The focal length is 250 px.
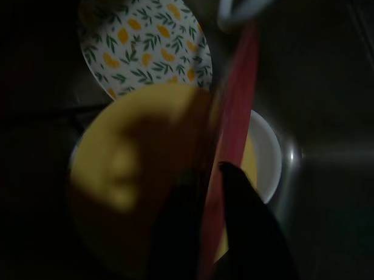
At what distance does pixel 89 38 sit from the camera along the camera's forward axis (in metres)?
0.253

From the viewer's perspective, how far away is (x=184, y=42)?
0.336 m

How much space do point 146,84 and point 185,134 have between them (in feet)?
0.257

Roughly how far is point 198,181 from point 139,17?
10.43 inches

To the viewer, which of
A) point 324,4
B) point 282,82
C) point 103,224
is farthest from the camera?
point 282,82

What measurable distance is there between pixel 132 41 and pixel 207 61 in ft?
0.381

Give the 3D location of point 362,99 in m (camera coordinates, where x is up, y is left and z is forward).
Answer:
(0.060, -0.261, 0.358)

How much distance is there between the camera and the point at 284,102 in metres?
0.421

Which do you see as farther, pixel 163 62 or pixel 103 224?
pixel 163 62

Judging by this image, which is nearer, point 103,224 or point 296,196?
point 103,224

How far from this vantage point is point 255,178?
319 mm

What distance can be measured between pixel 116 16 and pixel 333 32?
265 millimetres

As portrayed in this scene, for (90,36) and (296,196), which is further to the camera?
(296,196)

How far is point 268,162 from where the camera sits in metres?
0.323

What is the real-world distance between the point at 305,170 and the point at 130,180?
1.212 feet

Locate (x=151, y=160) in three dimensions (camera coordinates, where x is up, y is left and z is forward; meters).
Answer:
(-0.020, 0.035, 0.241)

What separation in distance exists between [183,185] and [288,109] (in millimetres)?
388

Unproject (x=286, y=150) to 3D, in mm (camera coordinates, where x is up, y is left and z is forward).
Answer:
(-21, -195, 476)

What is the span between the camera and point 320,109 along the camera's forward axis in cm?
40.3

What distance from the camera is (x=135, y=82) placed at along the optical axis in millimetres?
282

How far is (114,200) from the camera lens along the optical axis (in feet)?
0.698

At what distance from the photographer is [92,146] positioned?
20.9 centimetres

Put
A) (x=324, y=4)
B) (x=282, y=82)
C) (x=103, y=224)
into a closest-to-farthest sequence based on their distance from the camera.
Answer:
1. (x=103, y=224)
2. (x=324, y=4)
3. (x=282, y=82)
